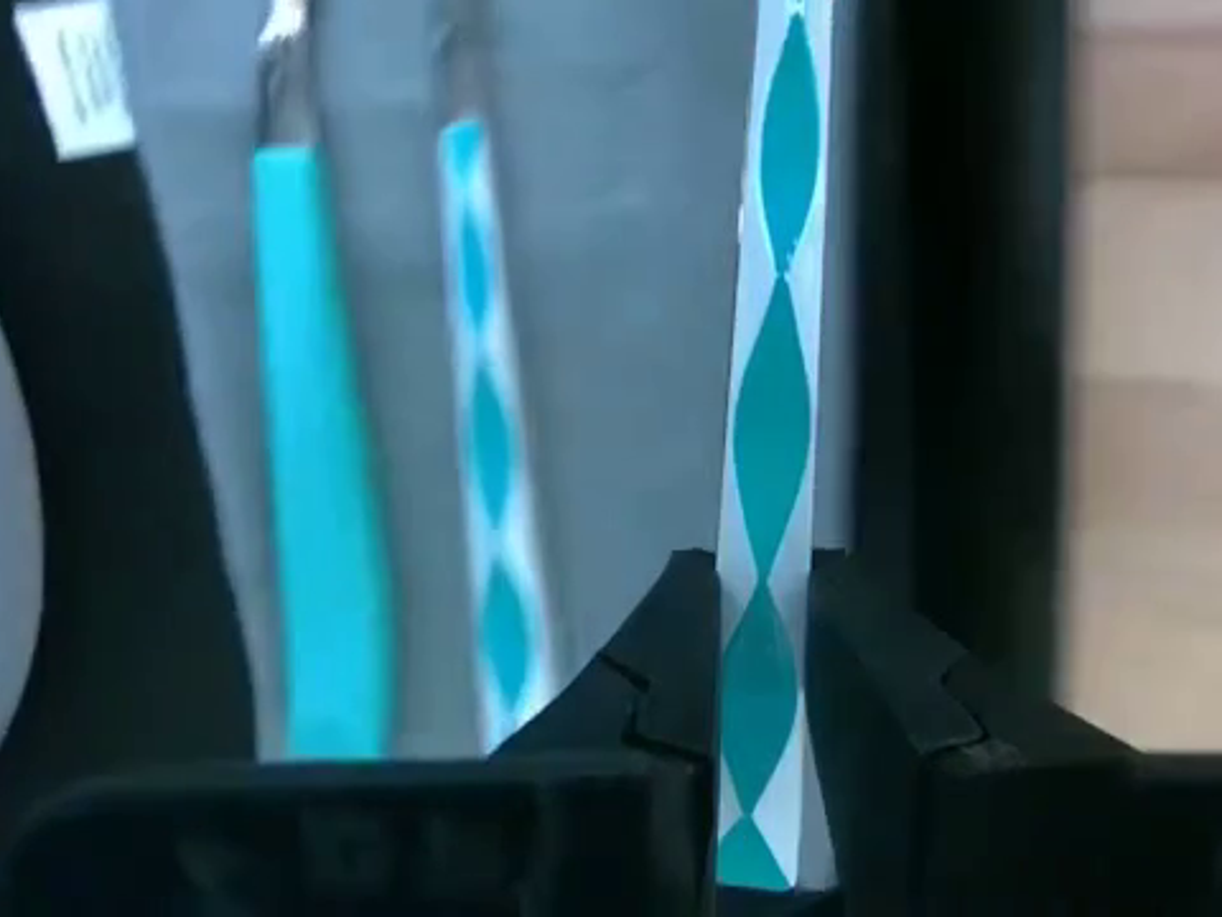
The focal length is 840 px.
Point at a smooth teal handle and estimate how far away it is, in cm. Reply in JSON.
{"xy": [327, 508], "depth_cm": 15.0}
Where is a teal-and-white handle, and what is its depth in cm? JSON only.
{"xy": [502, 531], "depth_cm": 14.9}
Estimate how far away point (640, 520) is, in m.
0.144
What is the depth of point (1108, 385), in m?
0.138
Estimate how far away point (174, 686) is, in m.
0.182
